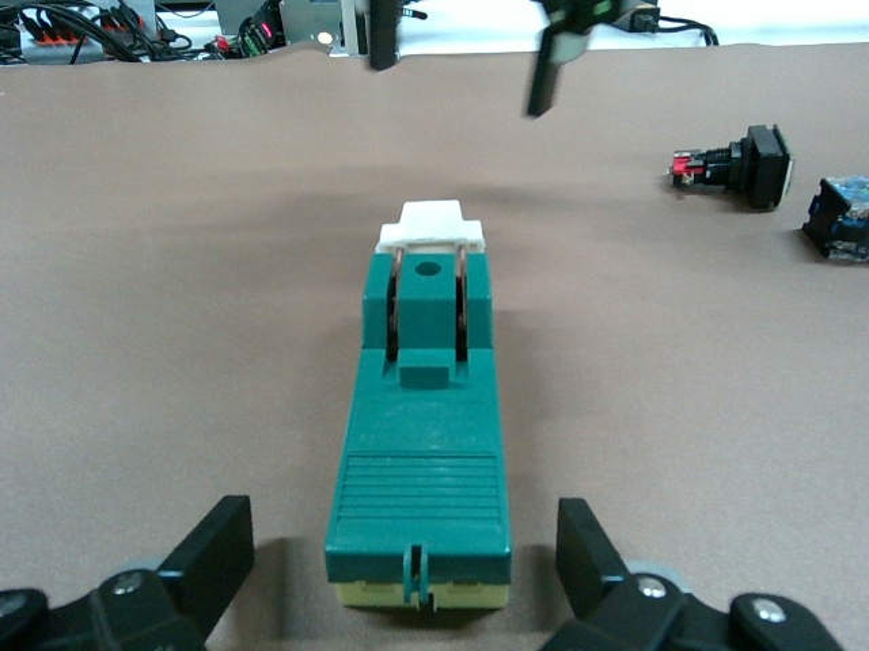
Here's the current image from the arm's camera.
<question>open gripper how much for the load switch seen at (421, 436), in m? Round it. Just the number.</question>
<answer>0.04</answer>
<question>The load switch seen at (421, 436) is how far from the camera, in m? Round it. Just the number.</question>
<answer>0.14</answer>
